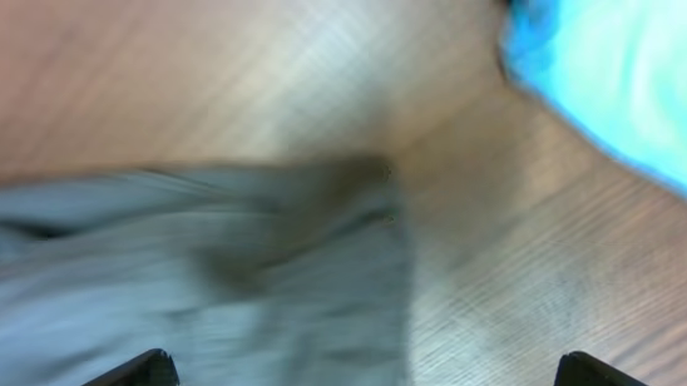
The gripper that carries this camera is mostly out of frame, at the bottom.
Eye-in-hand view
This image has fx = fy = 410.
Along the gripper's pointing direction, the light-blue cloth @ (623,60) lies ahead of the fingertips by 8.0 centimetres.
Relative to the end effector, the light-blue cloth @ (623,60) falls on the right.
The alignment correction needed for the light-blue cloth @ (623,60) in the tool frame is 8.9 centimetres right and 6.5 centimetres up.
